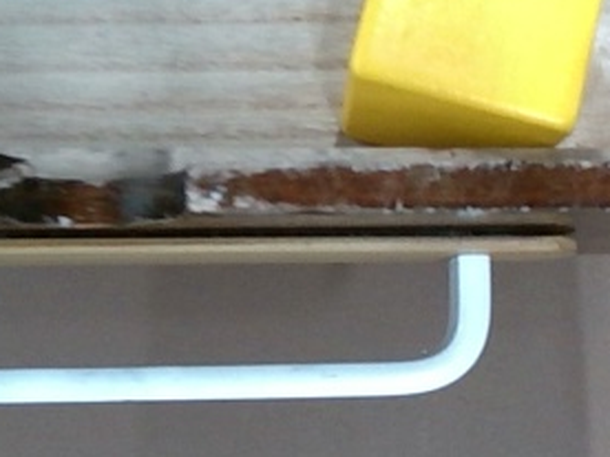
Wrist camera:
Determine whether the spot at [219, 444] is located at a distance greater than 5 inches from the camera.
yes

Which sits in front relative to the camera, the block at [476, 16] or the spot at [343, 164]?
spot at [343, 164]

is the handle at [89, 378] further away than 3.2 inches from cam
yes

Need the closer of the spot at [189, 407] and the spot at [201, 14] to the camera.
spot at [201, 14]

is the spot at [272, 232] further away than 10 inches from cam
no

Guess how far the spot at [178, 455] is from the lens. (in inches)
12.5

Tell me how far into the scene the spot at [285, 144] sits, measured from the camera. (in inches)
8.7

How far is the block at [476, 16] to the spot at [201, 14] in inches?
3.2

